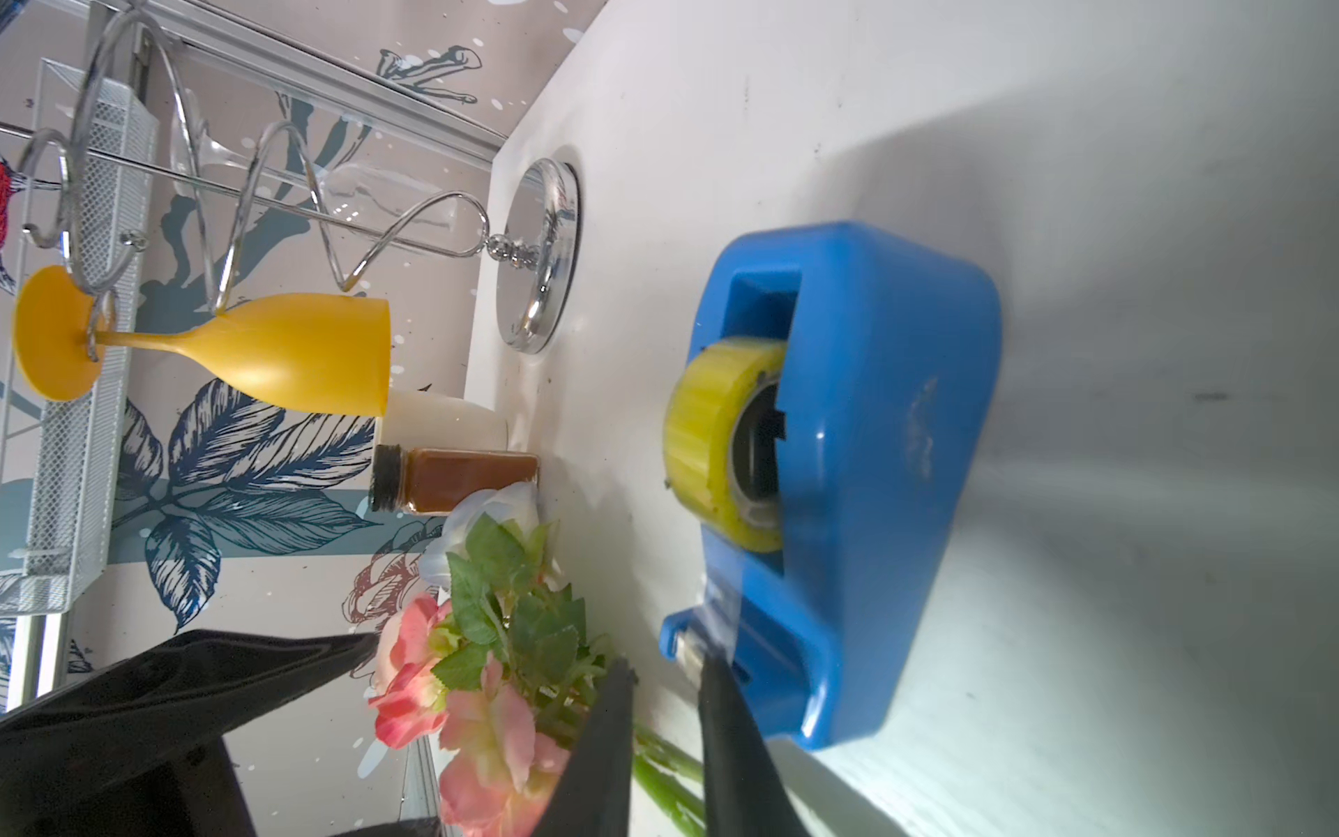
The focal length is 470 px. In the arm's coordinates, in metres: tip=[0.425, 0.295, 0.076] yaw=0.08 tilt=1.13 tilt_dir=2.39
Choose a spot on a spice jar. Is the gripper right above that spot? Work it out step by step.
Spice jar: at (464, 479)
Spot straight below the gripper: (778, 661)
Error right in the picture ≈ -0.261 m
Error up in the picture ≈ 0.068 m
Picture right, in the arm's axes = (cos(yaw), sin(yaw)) = (cos(0.08), sin(0.08)) = (0.997, 0.080)
Picture up, in the arm's axes = (-sin(yaw), cos(yaw)) = (-0.080, 0.997)
Move = error right · picture right + error up · picture up = -0.261 · (0.997, 0.080) + 0.068 · (-0.080, 0.997) = (-0.266, 0.047) m
Goal = tip + move = (0.425, 0.295) + (-0.266, 0.047) = (0.159, 0.342) m
Length of the move = √((-0.266)² + 0.047²) = 0.270 m
Lined up (within 0.02 m)? 0.270 ≥ 0.02, so no
